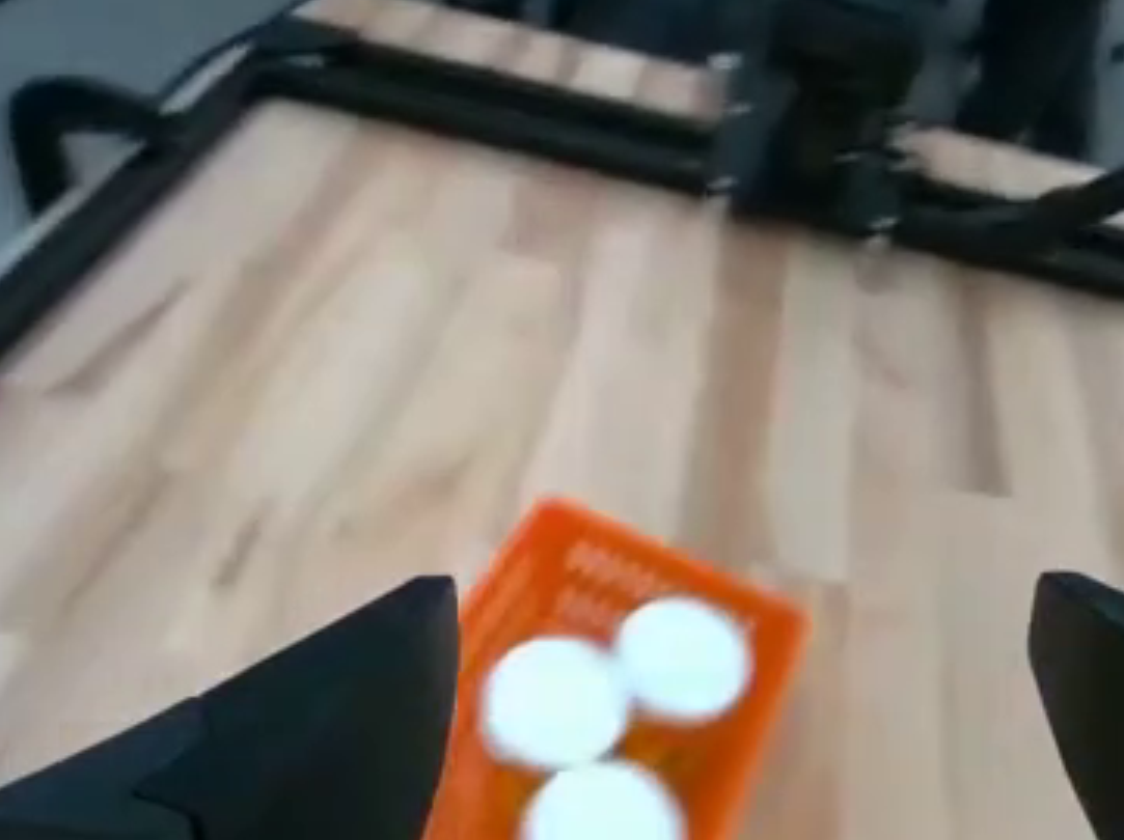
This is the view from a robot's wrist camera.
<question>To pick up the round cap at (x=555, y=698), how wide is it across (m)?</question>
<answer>Close to 0.046 m.</answer>
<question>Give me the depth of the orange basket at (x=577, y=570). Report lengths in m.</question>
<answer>0.396 m.</answer>
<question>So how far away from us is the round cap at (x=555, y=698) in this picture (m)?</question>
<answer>0.317 m, roughly.</answer>
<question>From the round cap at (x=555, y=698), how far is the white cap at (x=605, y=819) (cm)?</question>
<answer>It's about 4.2 cm.</answer>
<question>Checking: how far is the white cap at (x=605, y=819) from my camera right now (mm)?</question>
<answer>The camera is 292 mm from the white cap at (x=605, y=819).</answer>
